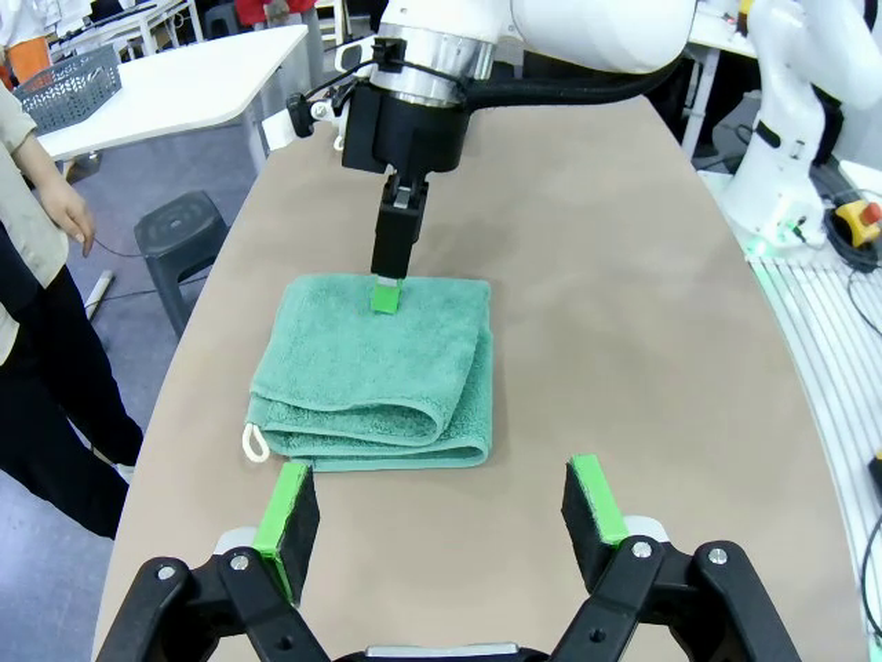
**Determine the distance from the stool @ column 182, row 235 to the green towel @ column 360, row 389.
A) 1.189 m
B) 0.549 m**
A

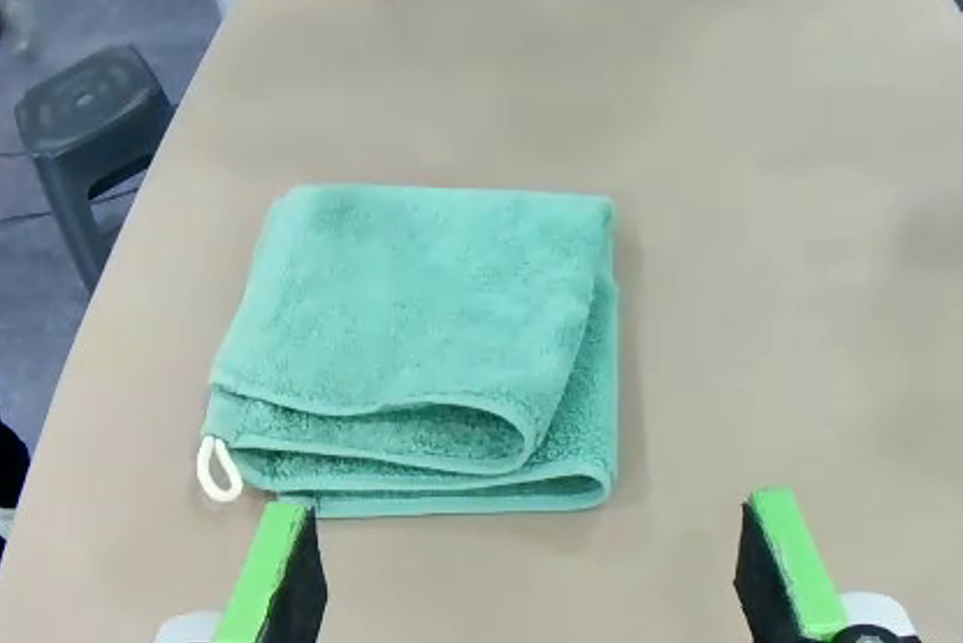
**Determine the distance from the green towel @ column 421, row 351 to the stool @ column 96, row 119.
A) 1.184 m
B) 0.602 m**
A

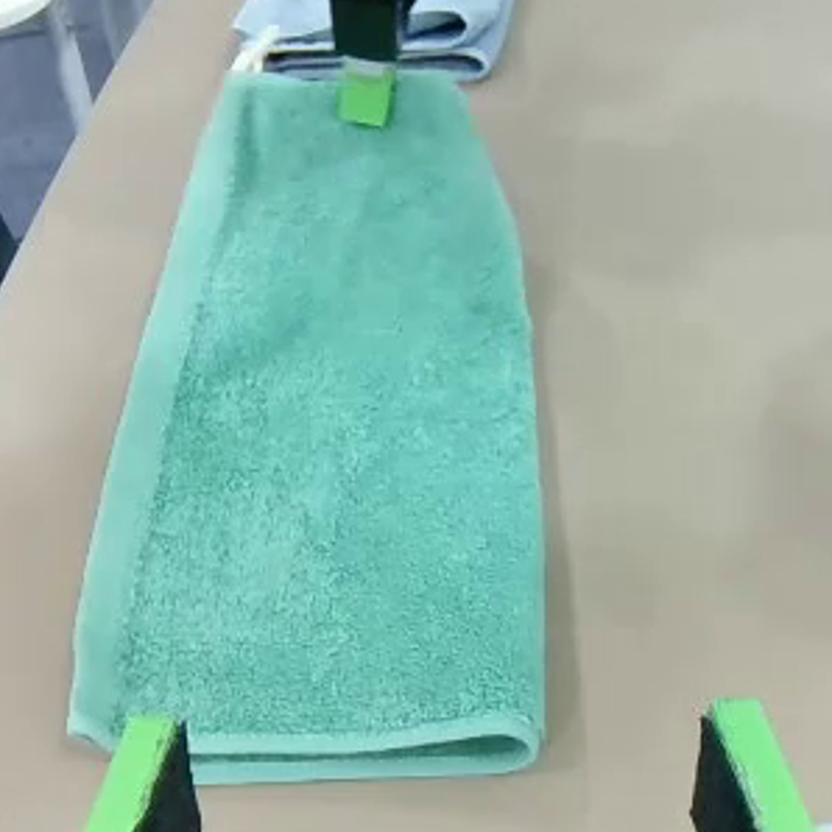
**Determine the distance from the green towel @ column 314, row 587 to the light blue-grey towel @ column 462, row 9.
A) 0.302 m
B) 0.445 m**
B

